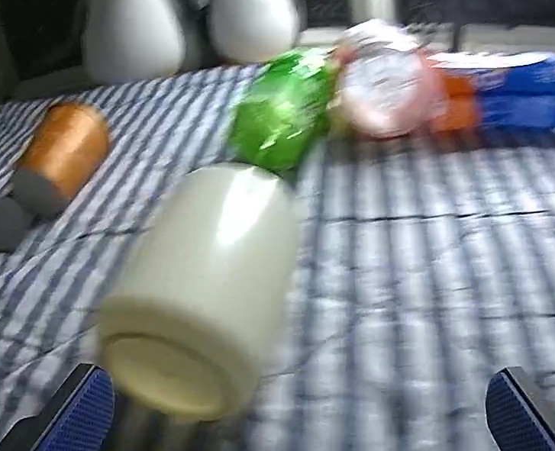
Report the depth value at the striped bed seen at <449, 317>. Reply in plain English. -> 8.7 in, roughly.
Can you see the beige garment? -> No
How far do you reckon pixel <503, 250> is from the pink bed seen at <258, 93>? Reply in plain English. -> I don't see the pink bed anywhere in the frame.
